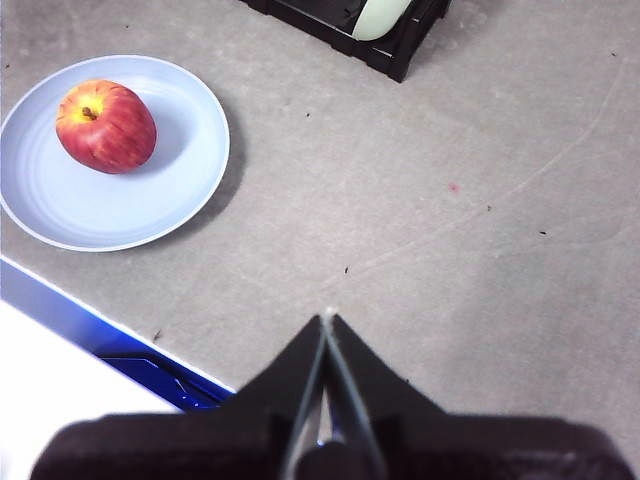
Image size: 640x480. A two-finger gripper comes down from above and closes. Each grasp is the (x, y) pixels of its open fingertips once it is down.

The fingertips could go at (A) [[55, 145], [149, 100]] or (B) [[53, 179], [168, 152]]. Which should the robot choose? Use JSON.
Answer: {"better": "A", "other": "slips"}

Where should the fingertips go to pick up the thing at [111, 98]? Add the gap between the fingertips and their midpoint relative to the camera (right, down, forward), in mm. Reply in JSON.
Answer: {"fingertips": [[56, 158], [159, 105]], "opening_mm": 90, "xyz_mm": [-178, -88, 369]}

